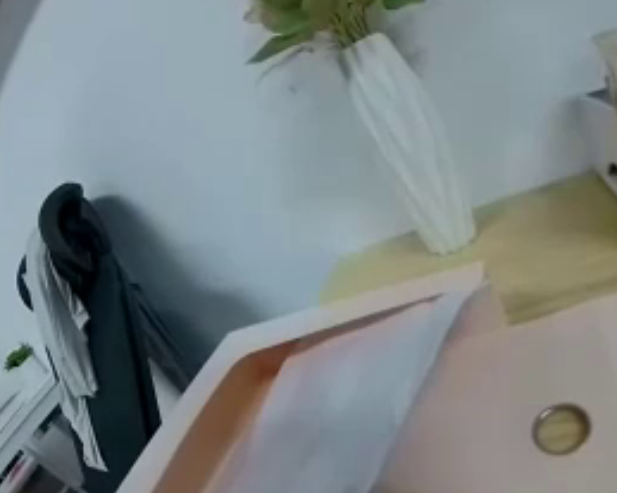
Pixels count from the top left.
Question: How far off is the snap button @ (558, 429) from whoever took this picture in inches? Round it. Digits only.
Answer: 5

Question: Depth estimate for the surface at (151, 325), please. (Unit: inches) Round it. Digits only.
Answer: 30

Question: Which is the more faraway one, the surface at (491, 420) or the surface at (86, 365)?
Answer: surface at (86, 365)

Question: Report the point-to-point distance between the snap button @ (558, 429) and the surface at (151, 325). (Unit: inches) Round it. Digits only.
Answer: 31

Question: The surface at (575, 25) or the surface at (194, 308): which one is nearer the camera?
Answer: surface at (575, 25)

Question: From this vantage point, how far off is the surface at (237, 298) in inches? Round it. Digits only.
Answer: 26

